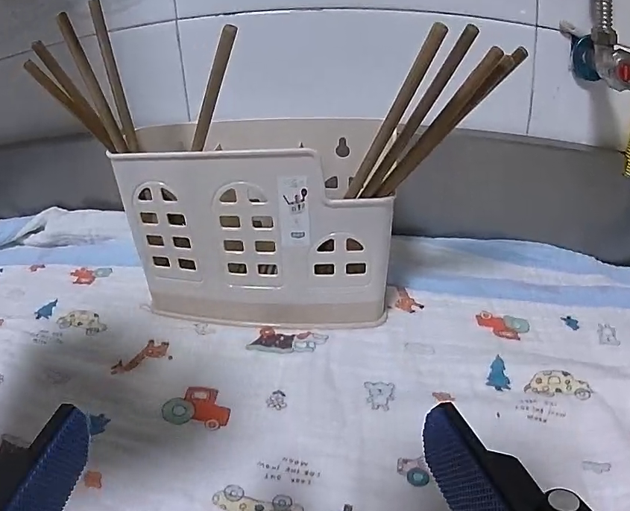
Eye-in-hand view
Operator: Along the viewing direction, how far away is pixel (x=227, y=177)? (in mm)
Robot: about 281 mm
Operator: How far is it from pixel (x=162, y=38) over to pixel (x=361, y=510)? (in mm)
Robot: about 419 mm
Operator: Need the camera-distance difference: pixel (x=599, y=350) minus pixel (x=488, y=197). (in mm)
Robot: about -103 mm
